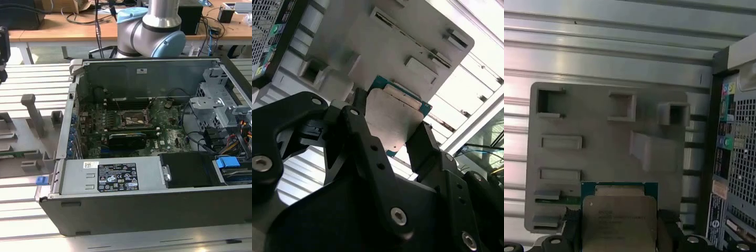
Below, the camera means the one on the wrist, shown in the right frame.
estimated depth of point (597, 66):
36.2 centimetres
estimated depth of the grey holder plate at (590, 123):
35.6 centimetres
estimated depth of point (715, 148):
37.2 centimetres
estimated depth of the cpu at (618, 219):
15.1 centimetres
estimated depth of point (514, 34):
34.5 centimetres
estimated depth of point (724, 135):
35.3 centimetres
